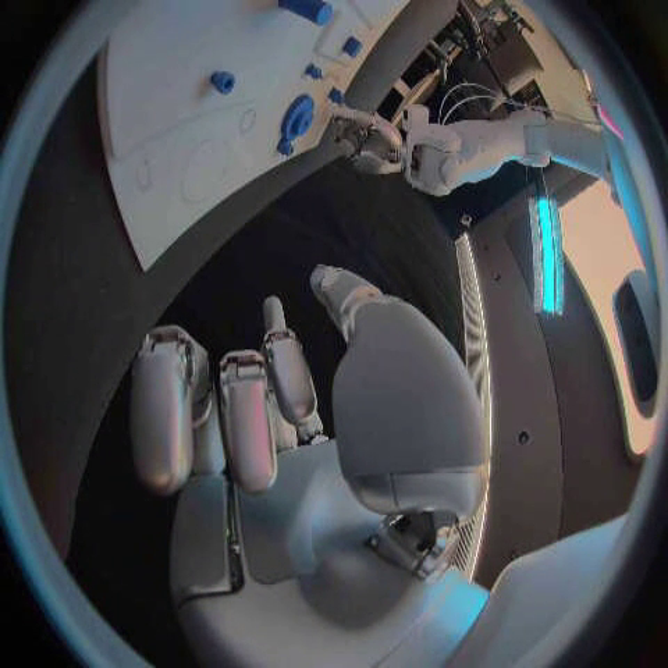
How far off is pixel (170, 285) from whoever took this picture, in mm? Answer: roughly 198 mm
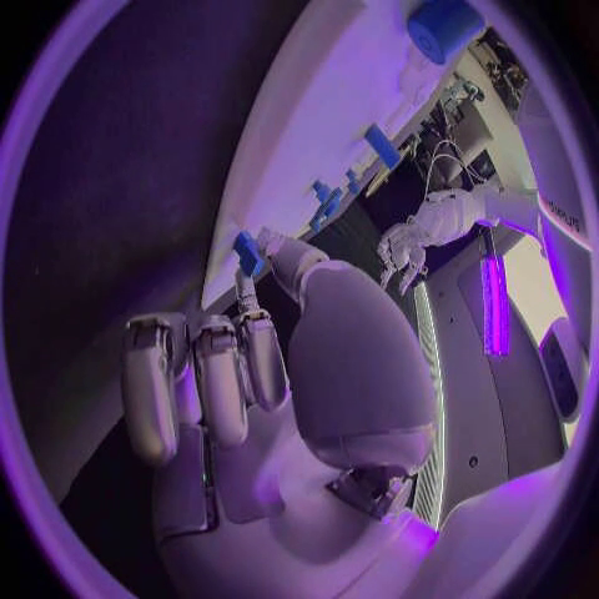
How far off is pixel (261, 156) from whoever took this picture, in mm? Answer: roughly 67 mm
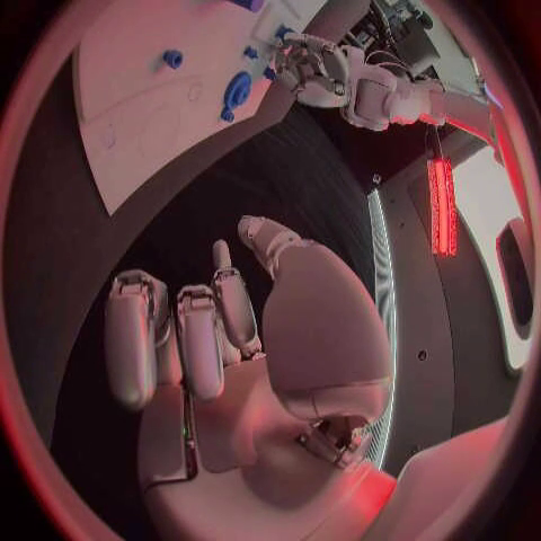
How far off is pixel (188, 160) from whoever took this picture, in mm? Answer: roughly 244 mm
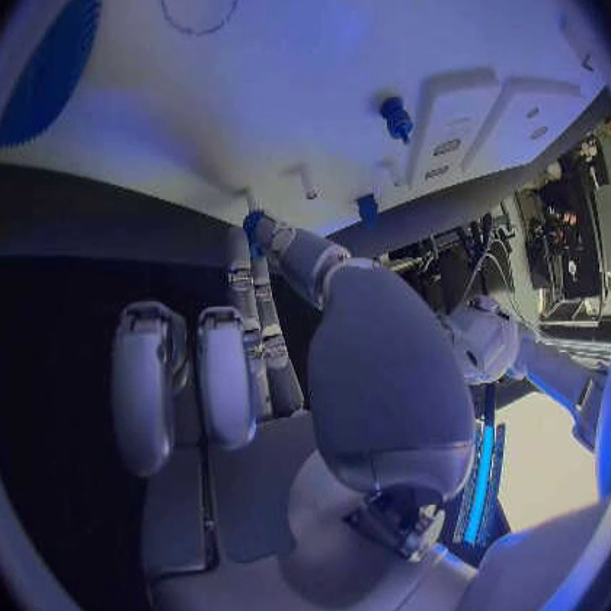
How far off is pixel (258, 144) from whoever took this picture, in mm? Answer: roughly 93 mm
